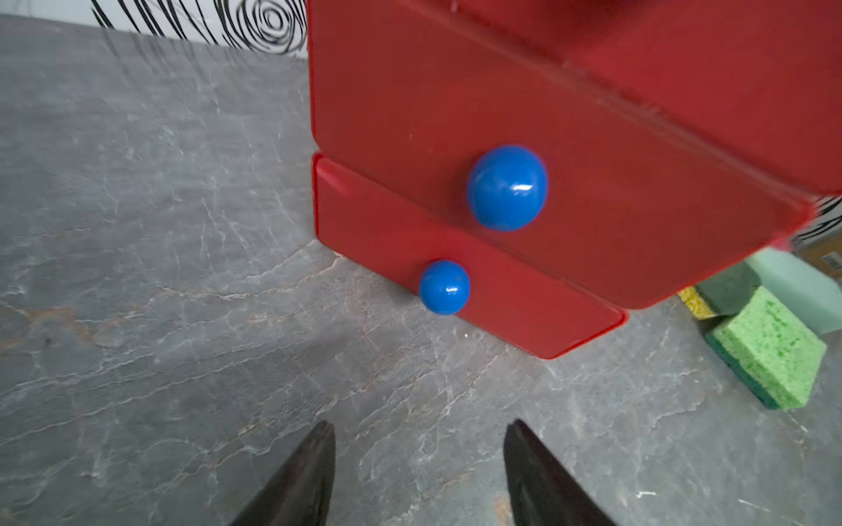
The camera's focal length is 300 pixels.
Along the camera's depth axis, is the bottom drawer at pixel 372,225 farther or closer than the red plastic drawer at pixel 428,92?
A: farther
B: closer
A

In this photo, with respect to the light green sponge at pixel 767,346, does the bottom drawer at pixel 372,225 appear left or right?
A: right
B: left
B

If the gripper picked up the red plastic drawer at pixel 428,92, would it bring it closer to the camera or farther from the camera to place it at the light green sponge at pixel 767,346?
A: closer
B: farther
B

Is the round blue knob at pixel 507,181 outside the sphere of radius 3.7 cm centered on the gripper fingertips?
A: Yes
B: No
A

The red plastic drawer at pixel 428,92 is the destination. Which way should the light green sponge at pixel 767,346 be pushed: left or right?
A: left
B: right
A

Should the gripper go down or up in the frame to widen its gap from the red plastic drawer at pixel 428,92?
A: up
B: down
B

